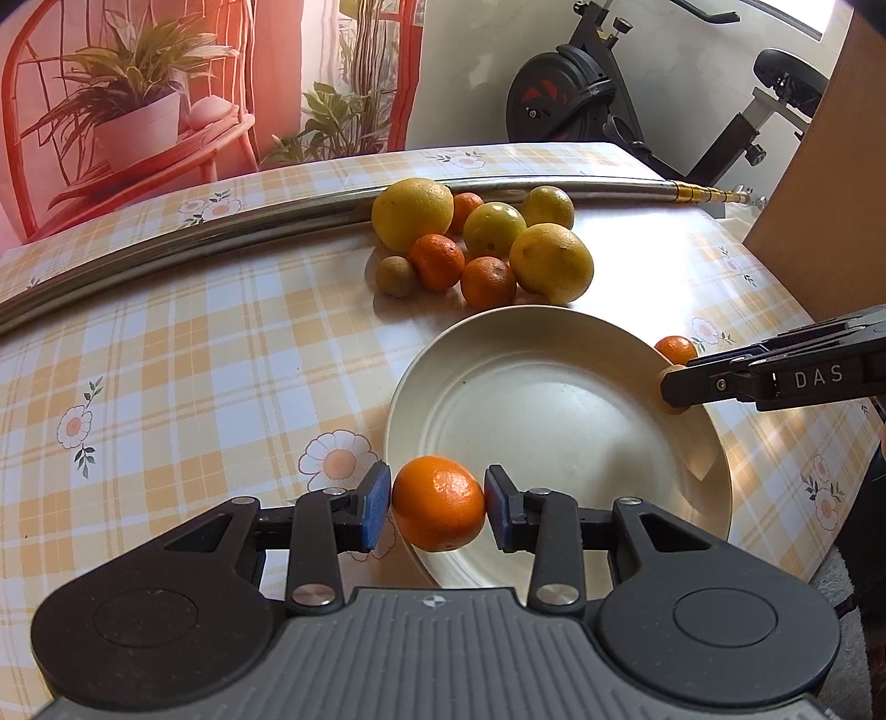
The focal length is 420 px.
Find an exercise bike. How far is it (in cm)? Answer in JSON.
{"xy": [570, 93], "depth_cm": 97.1}
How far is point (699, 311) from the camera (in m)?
0.317
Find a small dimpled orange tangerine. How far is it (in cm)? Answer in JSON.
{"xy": [438, 503], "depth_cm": 12.5}
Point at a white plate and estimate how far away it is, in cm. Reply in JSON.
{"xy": [540, 391], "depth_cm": 23.8}
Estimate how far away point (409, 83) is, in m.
0.821
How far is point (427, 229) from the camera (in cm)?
27.5
